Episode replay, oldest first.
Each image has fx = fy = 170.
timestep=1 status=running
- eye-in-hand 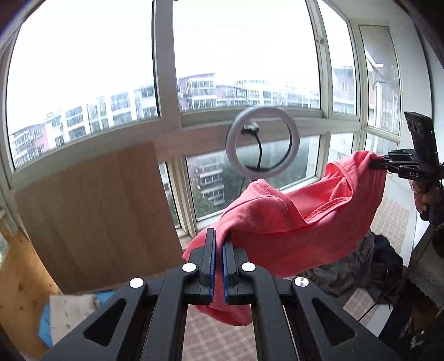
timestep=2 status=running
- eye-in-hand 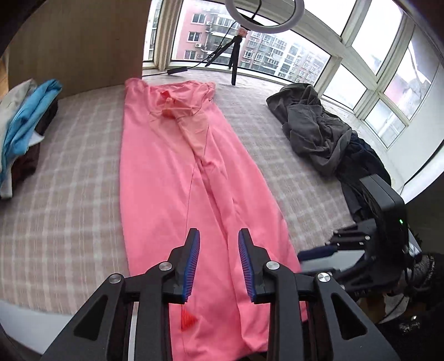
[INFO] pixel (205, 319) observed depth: 14.8 centimeters
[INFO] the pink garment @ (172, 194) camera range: 22.5 centimeters
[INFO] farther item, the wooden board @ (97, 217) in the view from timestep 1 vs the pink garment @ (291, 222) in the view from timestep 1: The wooden board
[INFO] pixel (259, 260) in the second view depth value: 8.3 centimeters
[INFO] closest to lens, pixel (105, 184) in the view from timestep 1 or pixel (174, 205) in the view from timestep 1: Pixel (105, 184) in the view from timestep 1
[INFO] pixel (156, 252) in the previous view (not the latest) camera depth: 49.7 centimeters
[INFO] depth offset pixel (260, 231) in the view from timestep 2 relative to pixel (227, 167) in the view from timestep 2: -5.5 centimeters
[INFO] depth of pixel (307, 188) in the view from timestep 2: 30.2 centimeters
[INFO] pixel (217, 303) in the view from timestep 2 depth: 16.0 centimeters
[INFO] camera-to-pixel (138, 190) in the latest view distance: 21.5 centimeters
